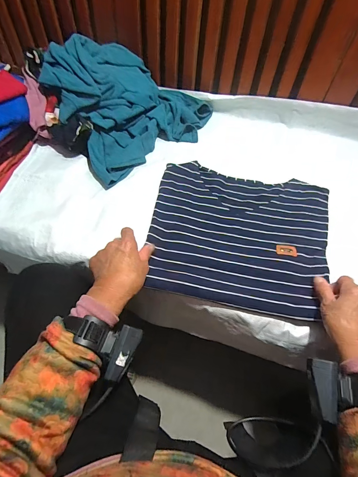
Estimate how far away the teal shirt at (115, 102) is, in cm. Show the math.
Edge pixels: (51, 43), (123, 179)
Real span ≈ 33.9 cm
Apparent span = √((123 - 51)² + (179 - 43)²) = 154 px
Focal length ≈ 280 px
Depth = focal length · real span / apparent span = 280 · 33.9 / 154 = 61.6 cm
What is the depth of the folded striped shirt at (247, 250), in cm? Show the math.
Edge pixels: (147, 236), (328, 267)
Real span ≈ 34.4 cm
Apparent span = √((328 - 147)² + (267 - 236)²) = 184 px
Depth = focal length · real span / apparent span = 280 · 34.4 / 184 = 52.3 cm
